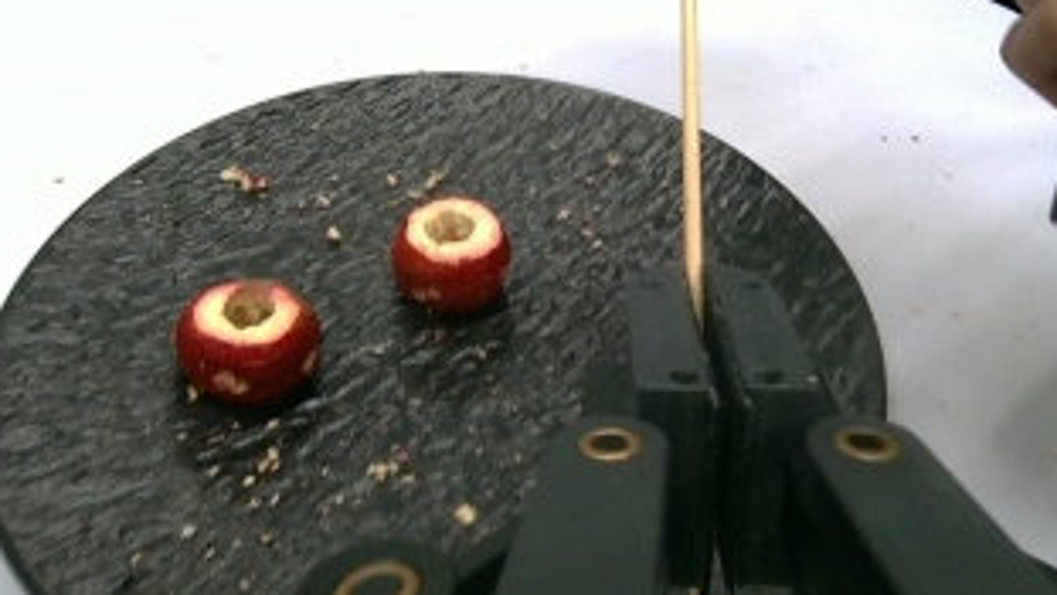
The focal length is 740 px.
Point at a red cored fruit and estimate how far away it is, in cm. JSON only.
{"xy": [246, 334], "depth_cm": 15.9}
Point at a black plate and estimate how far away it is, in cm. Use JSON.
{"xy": [171, 501], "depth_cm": 14.3}
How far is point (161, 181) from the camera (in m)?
0.20
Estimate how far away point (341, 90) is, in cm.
24.2
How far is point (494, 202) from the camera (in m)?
0.23
